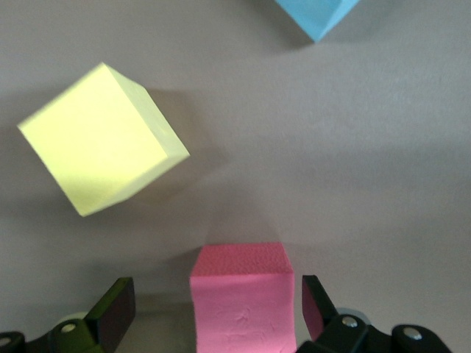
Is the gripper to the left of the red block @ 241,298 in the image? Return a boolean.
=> true
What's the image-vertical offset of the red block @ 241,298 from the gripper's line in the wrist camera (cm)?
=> down: 0.8 cm
